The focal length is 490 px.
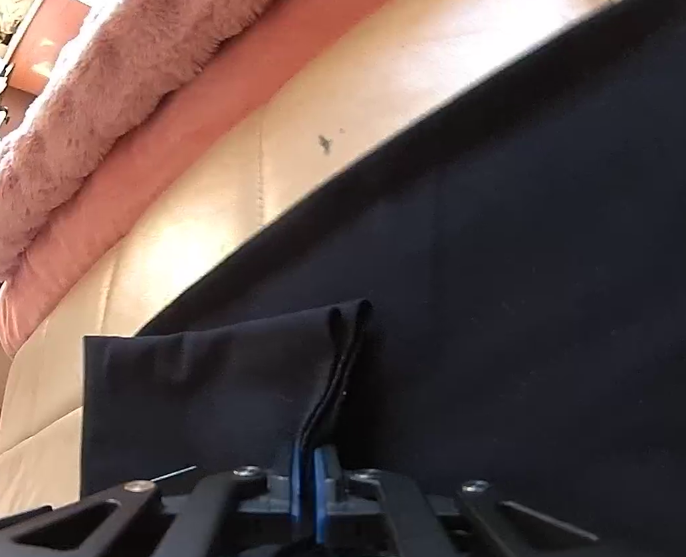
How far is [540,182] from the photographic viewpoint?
0.145 meters

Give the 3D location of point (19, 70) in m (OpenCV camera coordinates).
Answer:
(-1.220, -0.850, 1.510)

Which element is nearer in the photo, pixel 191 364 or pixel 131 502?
pixel 131 502

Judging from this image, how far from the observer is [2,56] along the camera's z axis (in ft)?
4.555

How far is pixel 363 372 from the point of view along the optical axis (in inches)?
6.15

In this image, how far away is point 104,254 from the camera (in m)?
0.448

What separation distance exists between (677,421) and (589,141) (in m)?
0.085

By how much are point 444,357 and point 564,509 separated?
58 millimetres

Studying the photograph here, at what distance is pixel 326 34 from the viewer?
292mm

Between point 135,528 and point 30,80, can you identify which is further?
point 30,80

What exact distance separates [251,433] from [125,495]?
86 mm

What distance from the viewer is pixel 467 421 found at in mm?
133

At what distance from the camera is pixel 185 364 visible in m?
0.193

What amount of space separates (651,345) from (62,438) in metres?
0.432

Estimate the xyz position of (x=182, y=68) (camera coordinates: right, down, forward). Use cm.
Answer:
(-12.7, -17.4, 36.6)

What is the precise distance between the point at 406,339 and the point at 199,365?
0.084 meters

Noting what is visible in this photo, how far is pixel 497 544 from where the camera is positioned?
6.6 centimetres

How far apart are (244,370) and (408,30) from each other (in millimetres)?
187

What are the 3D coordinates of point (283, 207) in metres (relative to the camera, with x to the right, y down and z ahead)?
(-0.029, -0.036, 0.248)

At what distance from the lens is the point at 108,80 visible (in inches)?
14.73

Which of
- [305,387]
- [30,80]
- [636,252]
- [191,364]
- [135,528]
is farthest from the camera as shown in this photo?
[30,80]

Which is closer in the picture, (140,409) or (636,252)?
(636,252)

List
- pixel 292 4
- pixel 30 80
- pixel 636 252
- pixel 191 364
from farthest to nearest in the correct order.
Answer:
pixel 30 80, pixel 292 4, pixel 191 364, pixel 636 252
